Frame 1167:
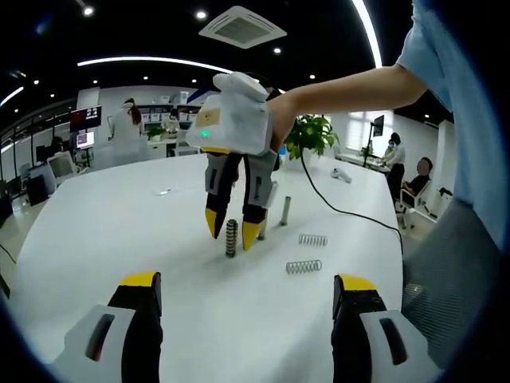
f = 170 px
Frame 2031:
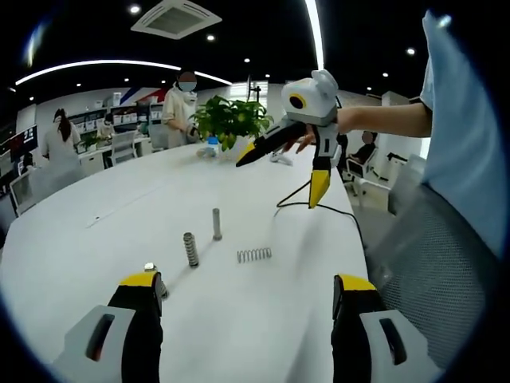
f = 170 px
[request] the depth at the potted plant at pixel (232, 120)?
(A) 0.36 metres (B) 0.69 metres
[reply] B
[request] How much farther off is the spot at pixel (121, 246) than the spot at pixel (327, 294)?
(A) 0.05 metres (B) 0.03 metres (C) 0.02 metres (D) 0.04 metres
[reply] A
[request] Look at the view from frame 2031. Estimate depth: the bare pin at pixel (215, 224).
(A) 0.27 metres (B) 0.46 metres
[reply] A
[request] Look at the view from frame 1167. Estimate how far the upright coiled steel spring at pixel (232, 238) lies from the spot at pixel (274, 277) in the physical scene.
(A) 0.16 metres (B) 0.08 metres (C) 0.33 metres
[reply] B
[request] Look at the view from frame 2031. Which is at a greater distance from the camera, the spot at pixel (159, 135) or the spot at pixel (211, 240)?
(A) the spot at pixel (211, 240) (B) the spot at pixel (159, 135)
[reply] B
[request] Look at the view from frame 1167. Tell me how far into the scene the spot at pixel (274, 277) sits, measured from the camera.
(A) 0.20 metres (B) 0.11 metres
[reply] A
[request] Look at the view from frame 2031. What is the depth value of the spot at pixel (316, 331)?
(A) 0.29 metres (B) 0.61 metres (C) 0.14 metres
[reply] C
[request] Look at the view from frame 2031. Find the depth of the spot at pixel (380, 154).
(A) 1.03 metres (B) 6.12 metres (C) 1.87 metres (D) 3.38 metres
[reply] D
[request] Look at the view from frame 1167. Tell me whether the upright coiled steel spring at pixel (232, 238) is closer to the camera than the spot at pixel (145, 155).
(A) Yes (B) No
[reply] A
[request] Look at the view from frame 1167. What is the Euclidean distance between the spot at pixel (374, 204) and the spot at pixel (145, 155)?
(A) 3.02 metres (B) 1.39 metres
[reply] B
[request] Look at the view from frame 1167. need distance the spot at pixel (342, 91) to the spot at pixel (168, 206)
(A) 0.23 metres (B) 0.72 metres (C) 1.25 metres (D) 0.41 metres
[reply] D
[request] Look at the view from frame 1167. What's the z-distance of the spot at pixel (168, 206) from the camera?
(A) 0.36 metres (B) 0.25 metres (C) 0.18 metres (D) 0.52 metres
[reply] A
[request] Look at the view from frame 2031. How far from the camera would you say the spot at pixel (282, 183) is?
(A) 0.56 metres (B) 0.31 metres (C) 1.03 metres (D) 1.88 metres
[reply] A
